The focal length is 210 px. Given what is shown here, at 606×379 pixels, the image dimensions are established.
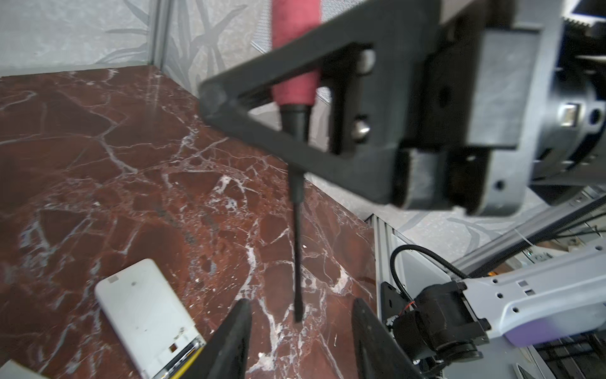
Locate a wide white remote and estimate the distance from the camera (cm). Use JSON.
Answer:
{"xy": [144, 315], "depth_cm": 21.8}

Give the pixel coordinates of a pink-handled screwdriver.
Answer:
[297,245]

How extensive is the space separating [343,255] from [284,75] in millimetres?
430

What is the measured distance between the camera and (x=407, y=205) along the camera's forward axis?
71mm

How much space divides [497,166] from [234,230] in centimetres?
35.0

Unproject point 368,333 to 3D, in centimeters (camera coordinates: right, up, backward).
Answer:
(2.2, -4.6, -7.2)

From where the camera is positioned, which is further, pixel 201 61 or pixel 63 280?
pixel 201 61

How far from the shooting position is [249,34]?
499 millimetres

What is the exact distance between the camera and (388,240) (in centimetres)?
59.5

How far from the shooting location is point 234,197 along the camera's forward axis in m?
0.402

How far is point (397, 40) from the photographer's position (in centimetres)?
6.8

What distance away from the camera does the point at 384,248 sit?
561 mm

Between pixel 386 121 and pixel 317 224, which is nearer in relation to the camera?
pixel 386 121

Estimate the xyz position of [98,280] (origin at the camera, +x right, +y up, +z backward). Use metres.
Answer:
(-0.221, -0.093, -0.231)

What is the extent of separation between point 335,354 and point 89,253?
34.0 centimetres

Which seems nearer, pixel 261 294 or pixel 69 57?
pixel 261 294

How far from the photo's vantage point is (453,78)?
0.061 m

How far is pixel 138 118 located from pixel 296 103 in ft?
1.454

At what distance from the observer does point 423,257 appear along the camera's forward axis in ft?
2.081
